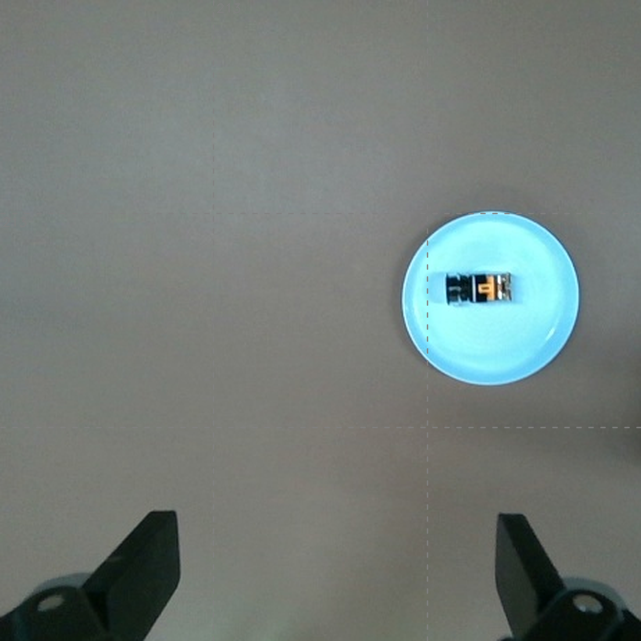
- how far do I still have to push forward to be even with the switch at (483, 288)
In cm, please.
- 40.2cm
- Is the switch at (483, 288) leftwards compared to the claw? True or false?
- False
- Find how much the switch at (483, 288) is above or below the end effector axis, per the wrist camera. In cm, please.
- Up: 8.0cm
